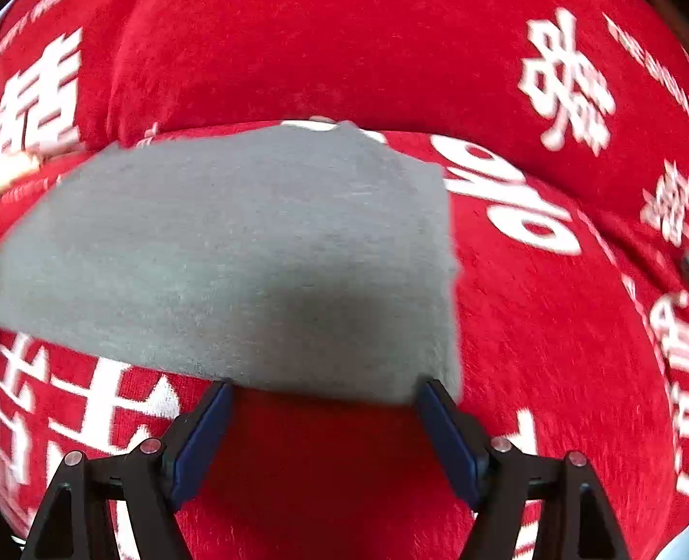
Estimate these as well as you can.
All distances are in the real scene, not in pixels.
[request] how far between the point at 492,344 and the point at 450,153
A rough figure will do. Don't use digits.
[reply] Twenty-four centimetres
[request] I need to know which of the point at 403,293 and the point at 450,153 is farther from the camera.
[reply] The point at 450,153
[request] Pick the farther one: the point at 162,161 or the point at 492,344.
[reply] The point at 162,161
